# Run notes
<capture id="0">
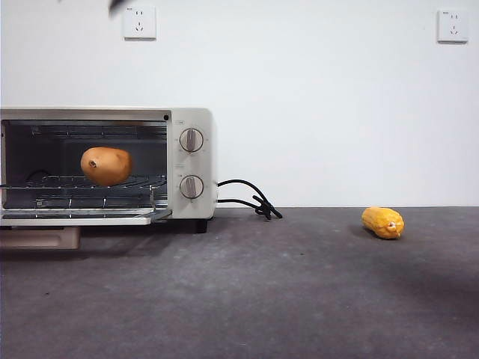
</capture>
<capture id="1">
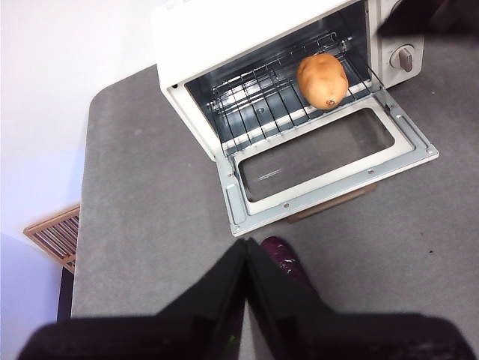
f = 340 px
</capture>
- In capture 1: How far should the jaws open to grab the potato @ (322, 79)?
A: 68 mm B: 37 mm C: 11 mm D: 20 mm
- A
